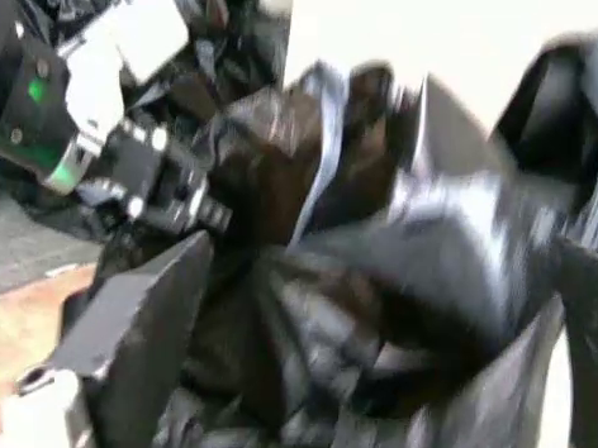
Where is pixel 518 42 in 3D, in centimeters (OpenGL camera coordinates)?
(24.5, 15.2, -43.8)

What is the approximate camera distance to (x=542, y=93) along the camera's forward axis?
0.329 m

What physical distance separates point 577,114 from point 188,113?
644mm

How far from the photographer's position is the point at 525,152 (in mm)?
345

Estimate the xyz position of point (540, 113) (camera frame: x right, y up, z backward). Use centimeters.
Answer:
(20.5, 7.1, -33.2)

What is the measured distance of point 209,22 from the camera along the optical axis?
724mm

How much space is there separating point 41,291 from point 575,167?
0.754 meters

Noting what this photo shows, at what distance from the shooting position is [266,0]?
104.4 centimetres

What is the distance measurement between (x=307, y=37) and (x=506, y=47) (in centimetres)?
36.8

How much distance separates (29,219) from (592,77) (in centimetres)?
86.2

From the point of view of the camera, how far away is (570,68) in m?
0.303

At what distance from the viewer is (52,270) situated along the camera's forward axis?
2.375ft

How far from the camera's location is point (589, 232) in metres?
0.291

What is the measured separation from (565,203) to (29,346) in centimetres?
70.8

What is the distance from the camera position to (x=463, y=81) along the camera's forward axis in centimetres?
50.0

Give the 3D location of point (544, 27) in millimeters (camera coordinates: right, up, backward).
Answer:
(260, 157, -415)

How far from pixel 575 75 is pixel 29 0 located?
2.649 ft

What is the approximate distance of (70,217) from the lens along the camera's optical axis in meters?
0.772
